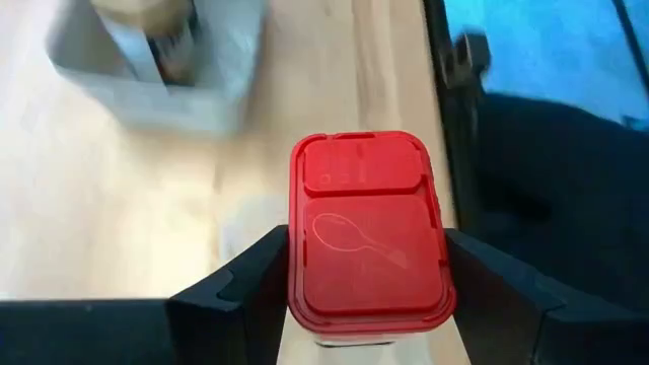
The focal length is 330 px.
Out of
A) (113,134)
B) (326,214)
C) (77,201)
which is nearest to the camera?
(326,214)

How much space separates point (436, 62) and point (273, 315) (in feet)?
1.258

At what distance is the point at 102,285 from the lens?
0.262 m

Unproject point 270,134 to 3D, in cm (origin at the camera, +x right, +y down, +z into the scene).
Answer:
(-5.7, -5.2, 32.7)

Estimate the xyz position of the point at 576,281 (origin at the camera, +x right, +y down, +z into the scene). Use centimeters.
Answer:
(25.8, 9.8, 33.7)

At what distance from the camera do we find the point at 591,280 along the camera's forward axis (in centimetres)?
34.0

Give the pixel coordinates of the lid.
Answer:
[303,303]

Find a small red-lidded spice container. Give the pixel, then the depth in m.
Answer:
[370, 238], 0.097 m

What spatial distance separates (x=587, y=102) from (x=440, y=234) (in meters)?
0.457

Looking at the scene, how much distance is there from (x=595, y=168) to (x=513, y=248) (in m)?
0.165

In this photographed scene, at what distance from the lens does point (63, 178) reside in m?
0.280

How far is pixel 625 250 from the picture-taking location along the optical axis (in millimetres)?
361

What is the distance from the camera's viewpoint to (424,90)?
0.379 meters

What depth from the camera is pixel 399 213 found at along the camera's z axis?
0.100 metres

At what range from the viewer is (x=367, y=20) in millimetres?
394

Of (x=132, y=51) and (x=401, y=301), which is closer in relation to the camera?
(x=401, y=301)

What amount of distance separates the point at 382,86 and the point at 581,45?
1.023ft

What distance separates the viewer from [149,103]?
25.1 centimetres

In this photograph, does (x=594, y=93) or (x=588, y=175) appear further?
(x=594, y=93)
